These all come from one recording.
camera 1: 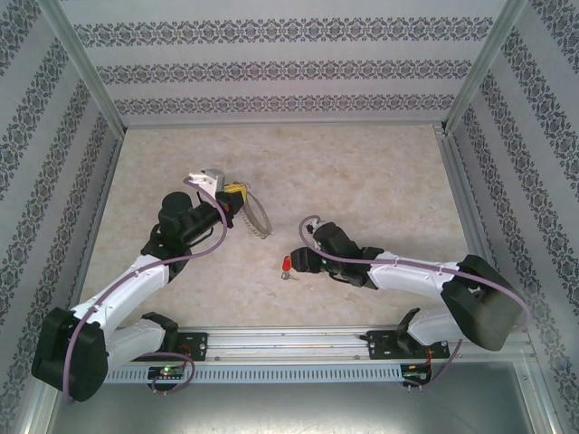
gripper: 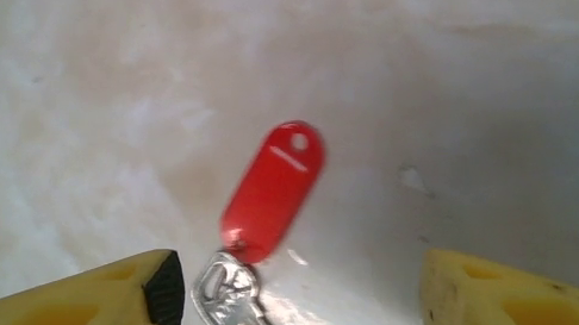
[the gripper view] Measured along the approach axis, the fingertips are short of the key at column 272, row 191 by 2.1 in.
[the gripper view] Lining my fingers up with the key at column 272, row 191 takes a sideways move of 0.3 in to the left.
